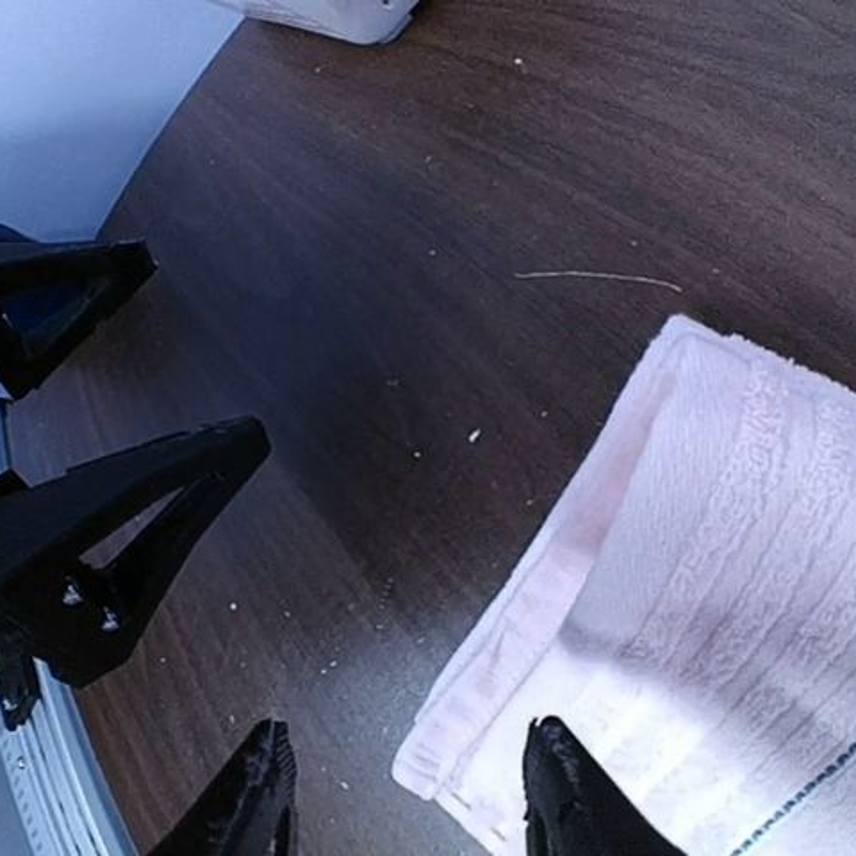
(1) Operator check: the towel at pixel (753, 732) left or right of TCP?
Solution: Right
